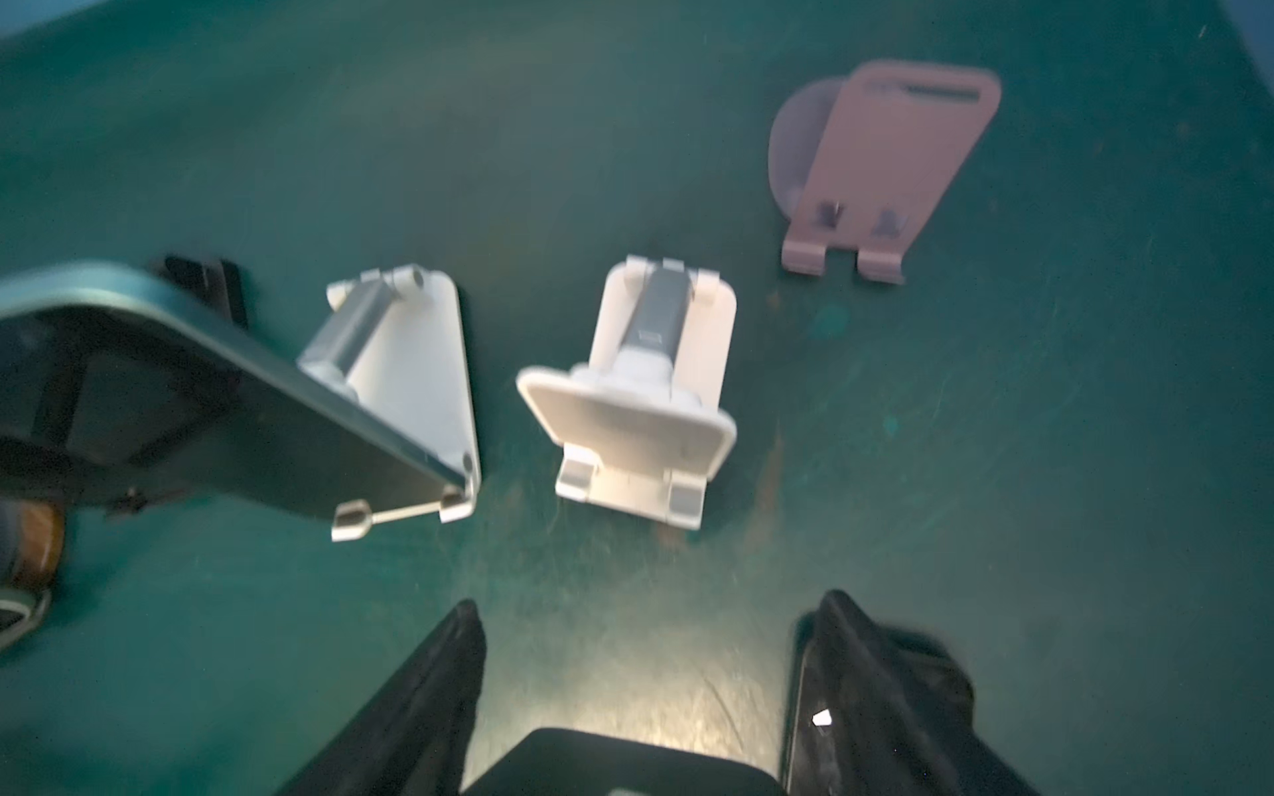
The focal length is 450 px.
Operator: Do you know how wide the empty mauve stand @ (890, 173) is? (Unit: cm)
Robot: 8.5 cm
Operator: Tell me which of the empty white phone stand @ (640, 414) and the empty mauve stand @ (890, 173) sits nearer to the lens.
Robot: the empty white phone stand
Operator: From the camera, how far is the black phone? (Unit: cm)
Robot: 19.5 cm
